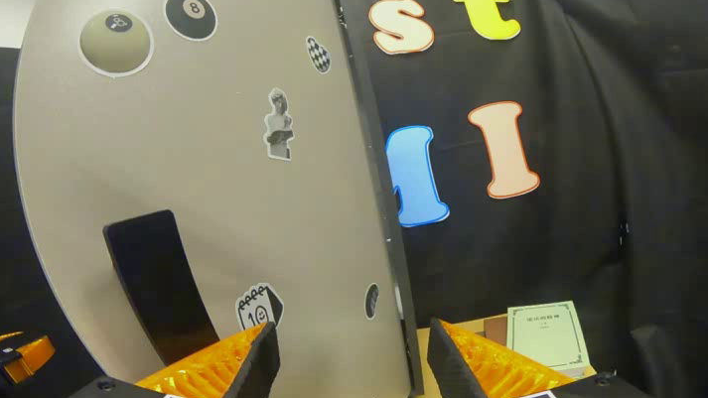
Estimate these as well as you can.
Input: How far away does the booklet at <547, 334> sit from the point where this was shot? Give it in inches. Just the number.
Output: 20.6
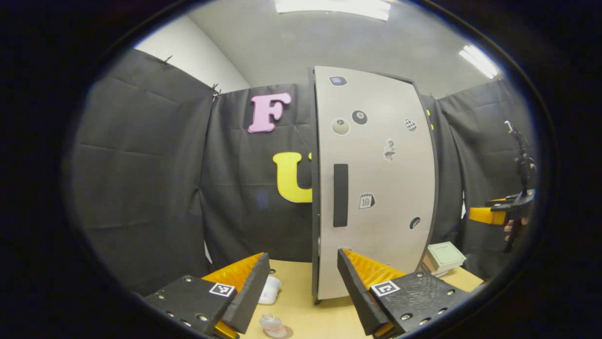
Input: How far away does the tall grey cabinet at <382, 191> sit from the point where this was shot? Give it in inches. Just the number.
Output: 14.4
